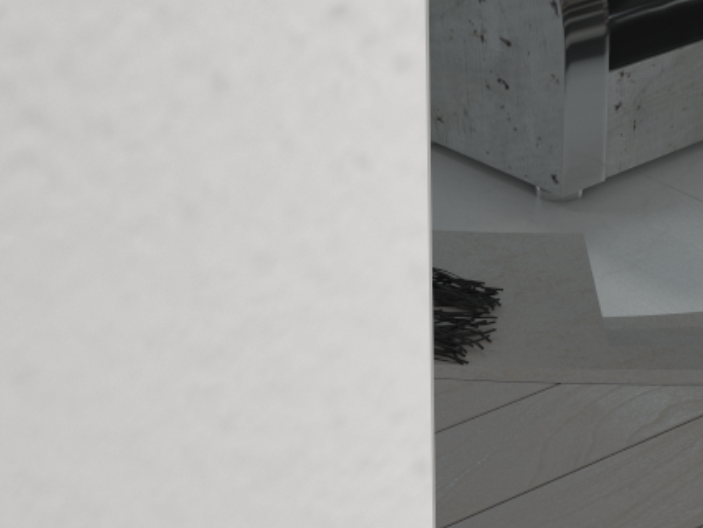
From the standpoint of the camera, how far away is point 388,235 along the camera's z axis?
0.32 m

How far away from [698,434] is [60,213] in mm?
1323

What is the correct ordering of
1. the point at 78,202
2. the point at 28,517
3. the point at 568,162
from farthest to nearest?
1. the point at 568,162
2. the point at 28,517
3. the point at 78,202

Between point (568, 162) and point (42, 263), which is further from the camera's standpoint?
point (568, 162)

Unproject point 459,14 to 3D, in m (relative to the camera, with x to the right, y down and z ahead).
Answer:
(0.27, -0.63, 3.68)

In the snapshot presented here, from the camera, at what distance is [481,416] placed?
1559 millimetres

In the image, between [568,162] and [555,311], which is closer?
[555,311]

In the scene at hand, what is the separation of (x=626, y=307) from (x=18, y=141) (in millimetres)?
2982

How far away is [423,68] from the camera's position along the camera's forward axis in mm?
309

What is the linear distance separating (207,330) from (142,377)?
16 mm

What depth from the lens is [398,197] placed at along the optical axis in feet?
1.04

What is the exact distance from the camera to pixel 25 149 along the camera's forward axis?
0.26 metres

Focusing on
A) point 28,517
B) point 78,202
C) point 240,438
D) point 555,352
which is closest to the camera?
point 78,202

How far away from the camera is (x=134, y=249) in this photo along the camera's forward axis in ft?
0.94

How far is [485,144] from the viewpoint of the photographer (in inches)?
148

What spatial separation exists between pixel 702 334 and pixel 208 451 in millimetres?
2149

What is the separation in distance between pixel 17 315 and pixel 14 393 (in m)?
0.02

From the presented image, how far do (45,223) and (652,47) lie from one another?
3.50 metres

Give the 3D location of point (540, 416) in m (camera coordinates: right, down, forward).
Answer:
(0.20, 0.16, 1.56)

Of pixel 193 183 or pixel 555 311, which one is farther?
pixel 555 311

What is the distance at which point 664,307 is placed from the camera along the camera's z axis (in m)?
3.17

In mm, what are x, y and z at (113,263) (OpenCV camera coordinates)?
(-47, 0, 284)

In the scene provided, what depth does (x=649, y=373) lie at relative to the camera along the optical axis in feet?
5.33
